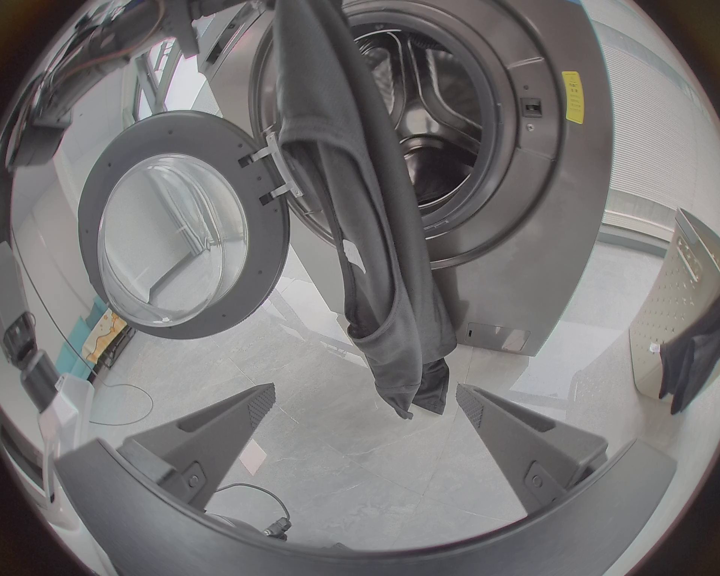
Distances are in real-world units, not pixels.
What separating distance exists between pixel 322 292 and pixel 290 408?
0.34 m

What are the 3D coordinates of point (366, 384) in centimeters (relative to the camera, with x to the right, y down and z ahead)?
(1.3, 23.5, 44.1)

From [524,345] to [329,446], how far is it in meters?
0.47

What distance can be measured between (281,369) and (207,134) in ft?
1.98

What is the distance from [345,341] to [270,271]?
0.29 metres

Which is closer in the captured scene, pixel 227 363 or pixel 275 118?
pixel 275 118

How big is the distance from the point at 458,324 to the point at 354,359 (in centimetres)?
27.7

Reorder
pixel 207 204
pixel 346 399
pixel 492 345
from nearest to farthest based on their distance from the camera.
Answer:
pixel 207 204
pixel 492 345
pixel 346 399

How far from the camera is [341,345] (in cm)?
54.6

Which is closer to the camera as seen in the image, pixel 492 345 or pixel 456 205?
pixel 456 205

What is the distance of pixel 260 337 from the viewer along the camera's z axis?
0.68 m

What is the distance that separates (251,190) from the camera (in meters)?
0.29

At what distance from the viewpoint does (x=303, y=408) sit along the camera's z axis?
0.44 metres

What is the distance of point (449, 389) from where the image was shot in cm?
37.0

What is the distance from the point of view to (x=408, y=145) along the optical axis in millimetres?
425

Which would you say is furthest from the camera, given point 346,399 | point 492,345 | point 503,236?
point 346,399

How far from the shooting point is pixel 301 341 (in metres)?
0.60

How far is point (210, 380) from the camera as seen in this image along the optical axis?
590 mm

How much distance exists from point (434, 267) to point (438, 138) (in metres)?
0.34

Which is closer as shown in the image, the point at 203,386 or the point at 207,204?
the point at 207,204

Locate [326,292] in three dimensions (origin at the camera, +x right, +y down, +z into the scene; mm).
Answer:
(-101, 15, 562)

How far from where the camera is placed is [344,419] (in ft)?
1.29

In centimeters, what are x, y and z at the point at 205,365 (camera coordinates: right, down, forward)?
(-65.8, 33.1, 65.7)
